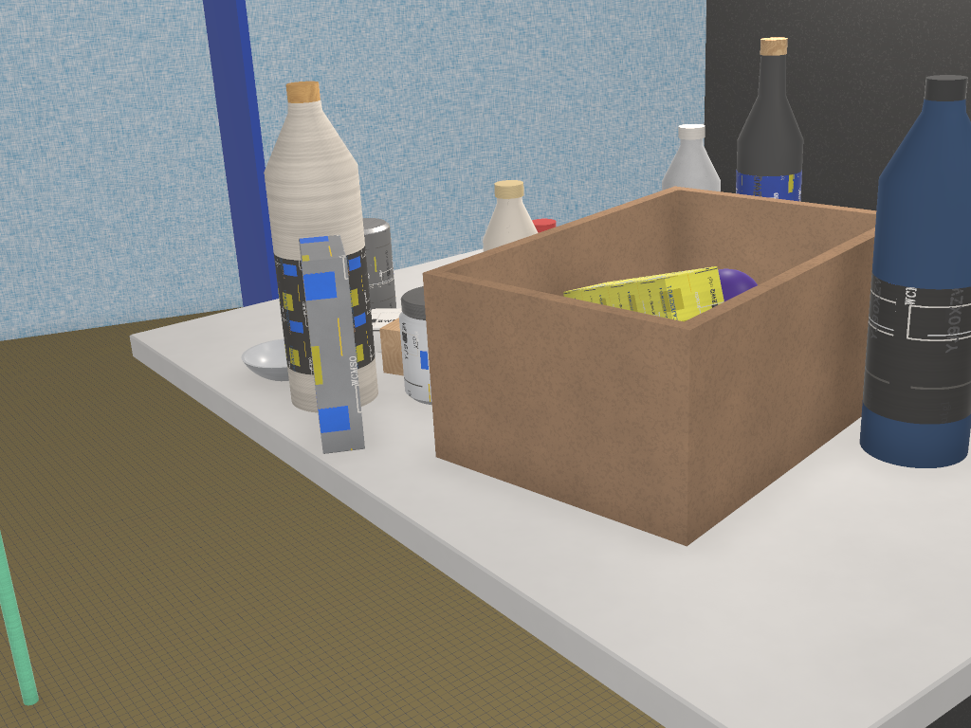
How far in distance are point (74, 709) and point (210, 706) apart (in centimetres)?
26.3

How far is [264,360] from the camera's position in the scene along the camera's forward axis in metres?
1.238

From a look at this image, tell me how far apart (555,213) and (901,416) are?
3.942 m

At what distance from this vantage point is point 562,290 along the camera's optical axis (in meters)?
1.080

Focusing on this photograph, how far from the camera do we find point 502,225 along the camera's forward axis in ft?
3.817

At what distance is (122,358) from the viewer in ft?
13.222

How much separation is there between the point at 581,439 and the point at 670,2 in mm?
4146

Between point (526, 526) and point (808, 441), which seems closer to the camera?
point (526, 526)

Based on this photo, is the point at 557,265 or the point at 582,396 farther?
the point at 557,265

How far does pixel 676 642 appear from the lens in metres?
0.735

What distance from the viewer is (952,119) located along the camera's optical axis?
2.846 ft

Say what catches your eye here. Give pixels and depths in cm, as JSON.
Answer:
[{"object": "box", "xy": [659, 294], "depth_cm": 88.9}]

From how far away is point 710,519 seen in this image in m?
0.866

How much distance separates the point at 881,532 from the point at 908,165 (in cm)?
28.2

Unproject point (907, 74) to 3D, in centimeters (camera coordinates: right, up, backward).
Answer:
(58.0, 39.8, -156.7)

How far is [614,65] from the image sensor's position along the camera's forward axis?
4.687m

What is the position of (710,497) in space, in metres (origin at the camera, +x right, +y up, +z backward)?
(0.169, -0.100, -0.858)

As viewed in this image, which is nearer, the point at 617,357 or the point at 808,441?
the point at 617,357
